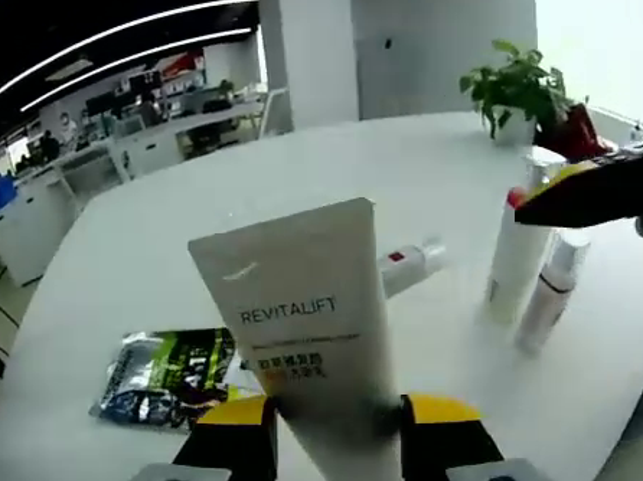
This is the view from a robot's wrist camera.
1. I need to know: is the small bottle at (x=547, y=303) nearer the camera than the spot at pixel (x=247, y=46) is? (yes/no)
yes
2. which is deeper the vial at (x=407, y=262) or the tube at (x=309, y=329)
vial
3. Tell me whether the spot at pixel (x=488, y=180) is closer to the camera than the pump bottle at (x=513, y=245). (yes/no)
no
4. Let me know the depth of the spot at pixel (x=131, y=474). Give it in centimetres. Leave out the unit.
15.5
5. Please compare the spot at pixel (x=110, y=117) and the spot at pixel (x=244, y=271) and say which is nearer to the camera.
spot at pixel (x=244, y=271)
